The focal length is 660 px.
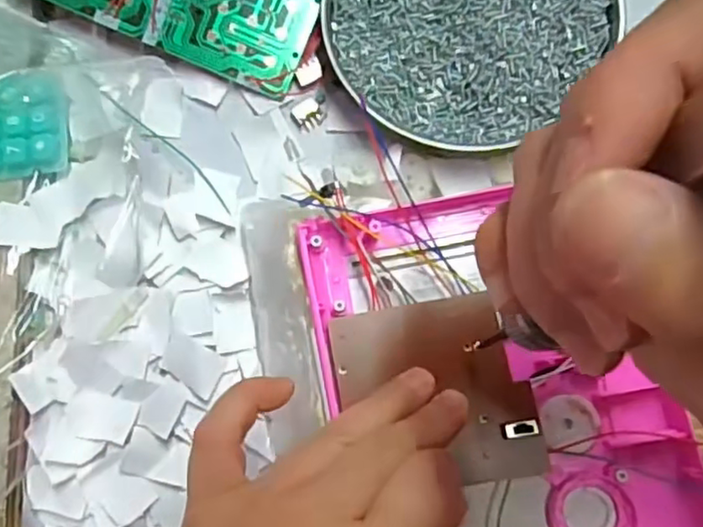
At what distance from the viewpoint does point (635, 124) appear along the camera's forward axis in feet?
0.35

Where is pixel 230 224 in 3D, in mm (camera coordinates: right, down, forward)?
(-58, -18, 308)

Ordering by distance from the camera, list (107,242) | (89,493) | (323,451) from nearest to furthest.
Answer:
1. (323,451)
2. (89,493)
3. (107,242)

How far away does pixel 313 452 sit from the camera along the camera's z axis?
0.22m

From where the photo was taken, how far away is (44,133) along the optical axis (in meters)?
0.30

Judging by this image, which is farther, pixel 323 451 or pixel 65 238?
pixel 65 238

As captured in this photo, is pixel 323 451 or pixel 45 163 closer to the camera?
pixel 323 451

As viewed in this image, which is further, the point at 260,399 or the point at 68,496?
the point at 68,496

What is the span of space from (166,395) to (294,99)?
0.508ft

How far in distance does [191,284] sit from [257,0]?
5.57 inches

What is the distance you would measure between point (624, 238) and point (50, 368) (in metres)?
0.27

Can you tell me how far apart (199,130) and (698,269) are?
0.871 feet

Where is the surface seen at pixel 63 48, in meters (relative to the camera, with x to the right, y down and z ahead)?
(-0.144, -0.107, 0.319)

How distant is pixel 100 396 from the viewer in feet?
0.95

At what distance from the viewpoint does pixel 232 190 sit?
315mm

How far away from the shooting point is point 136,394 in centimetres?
29.0

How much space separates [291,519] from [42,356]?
0.528 ft

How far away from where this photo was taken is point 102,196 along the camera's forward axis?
309 millimetres

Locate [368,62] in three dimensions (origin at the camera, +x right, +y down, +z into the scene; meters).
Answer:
(0.007, -0.096, 0.316)

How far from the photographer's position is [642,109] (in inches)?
4.15

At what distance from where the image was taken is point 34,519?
27.8cm

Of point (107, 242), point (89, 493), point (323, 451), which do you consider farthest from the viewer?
point (107, 242)

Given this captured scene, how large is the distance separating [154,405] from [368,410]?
0.11 metres
